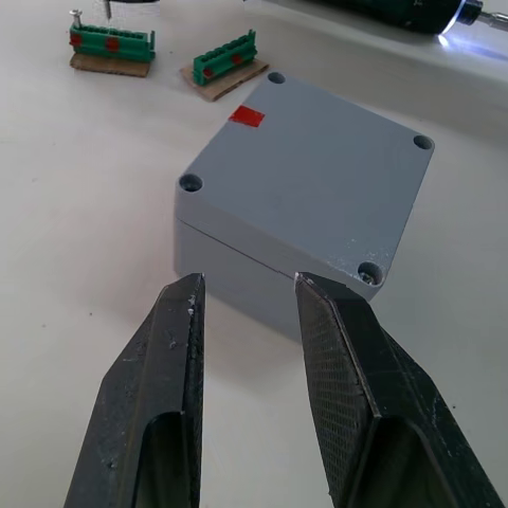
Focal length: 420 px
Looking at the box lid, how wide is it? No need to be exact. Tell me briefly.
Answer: The real-world width of the box lid is close to 7 cm.
